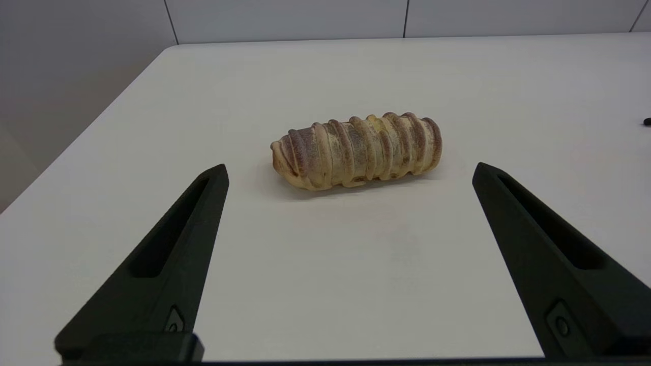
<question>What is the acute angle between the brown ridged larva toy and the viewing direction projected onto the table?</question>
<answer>~78 deg</answer>
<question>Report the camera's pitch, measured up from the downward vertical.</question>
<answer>~49 deg</answer>
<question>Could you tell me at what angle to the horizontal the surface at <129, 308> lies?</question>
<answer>~8 deg</answer>
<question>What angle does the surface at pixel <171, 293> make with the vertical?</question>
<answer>~1 deg</answer>
